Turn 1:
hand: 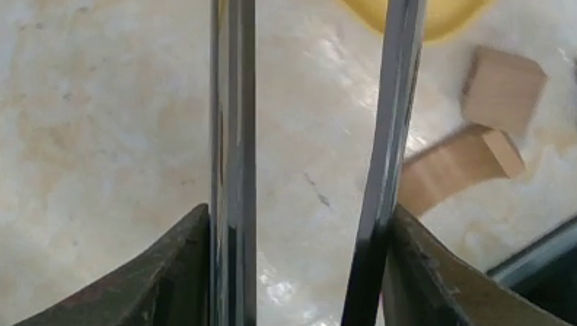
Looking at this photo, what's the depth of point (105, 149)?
0.36 m

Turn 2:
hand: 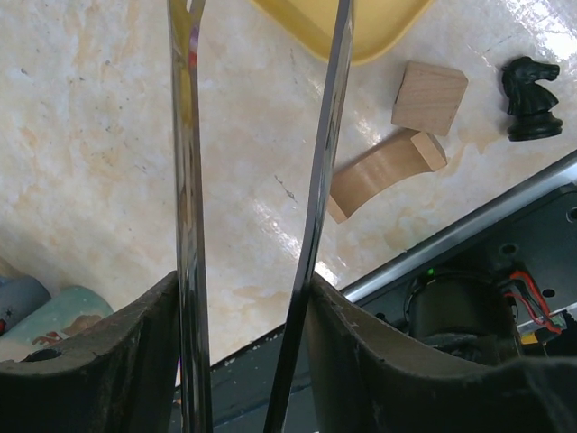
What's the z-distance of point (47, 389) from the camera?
0.04 m

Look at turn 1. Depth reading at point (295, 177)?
0.34 m

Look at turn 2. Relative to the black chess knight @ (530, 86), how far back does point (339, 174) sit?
0.05 m

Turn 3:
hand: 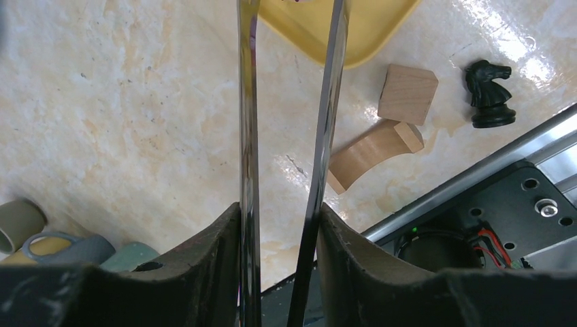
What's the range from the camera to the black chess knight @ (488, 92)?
0.18 m

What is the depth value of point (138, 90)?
0.28 m

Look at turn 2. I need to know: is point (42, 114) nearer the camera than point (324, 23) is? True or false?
False

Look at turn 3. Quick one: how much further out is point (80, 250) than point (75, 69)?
0.10 m

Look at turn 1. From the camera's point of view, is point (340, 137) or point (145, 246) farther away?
Point (145, 246)

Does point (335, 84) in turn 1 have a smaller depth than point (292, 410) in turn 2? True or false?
True

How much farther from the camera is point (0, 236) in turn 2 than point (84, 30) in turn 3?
0.13 m

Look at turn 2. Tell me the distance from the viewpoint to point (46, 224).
0.37 m

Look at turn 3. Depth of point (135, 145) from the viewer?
0.31 m

